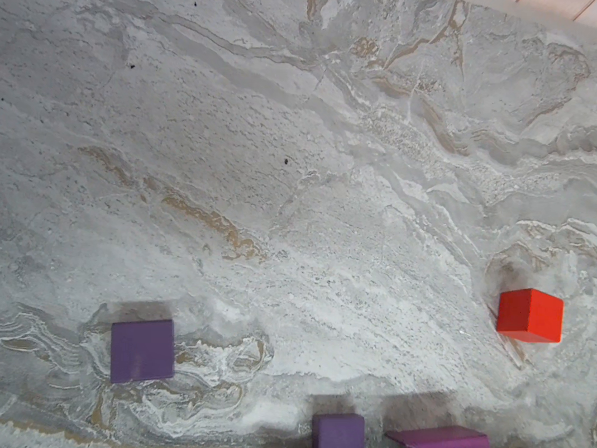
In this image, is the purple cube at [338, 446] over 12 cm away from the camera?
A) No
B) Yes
B) Yes
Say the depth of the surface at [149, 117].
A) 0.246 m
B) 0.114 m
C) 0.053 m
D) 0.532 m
A) 0.246 m
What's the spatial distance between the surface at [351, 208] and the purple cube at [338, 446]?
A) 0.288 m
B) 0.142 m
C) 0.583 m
B) 0.142 m
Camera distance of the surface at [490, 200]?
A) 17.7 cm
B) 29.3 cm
B) 29.3 cm
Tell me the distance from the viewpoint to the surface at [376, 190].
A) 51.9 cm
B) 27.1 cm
B) 27.1 cm
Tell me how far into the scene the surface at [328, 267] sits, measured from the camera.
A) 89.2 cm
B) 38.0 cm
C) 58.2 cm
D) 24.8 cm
D) 24.8 cm
